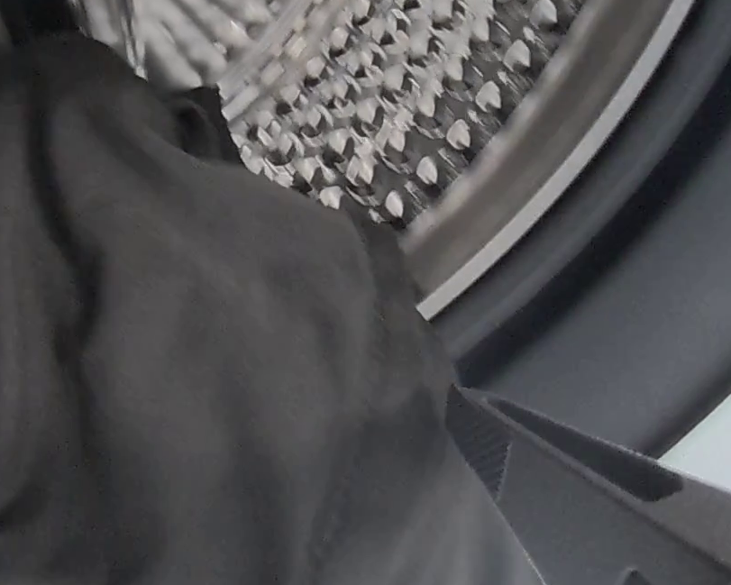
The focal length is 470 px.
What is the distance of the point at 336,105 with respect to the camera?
283 mm

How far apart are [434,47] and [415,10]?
0.027 meters

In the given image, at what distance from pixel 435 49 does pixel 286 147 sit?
0.122m

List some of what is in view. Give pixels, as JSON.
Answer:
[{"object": "dark garment", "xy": [165, 372]}]

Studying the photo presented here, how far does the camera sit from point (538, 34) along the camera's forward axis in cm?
20.6

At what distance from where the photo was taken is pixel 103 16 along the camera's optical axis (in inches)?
6.94

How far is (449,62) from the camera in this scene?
0.790 feet

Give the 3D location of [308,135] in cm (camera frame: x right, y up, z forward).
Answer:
(-3.5, 10.2, 29.8)

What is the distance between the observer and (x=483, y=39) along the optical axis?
0.742 ft

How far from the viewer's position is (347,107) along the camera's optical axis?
279 millimetres

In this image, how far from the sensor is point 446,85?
0.244 m

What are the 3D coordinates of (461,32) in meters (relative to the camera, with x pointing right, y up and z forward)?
(0.059, 0.134, 0.232)

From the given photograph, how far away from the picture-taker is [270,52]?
0.290m
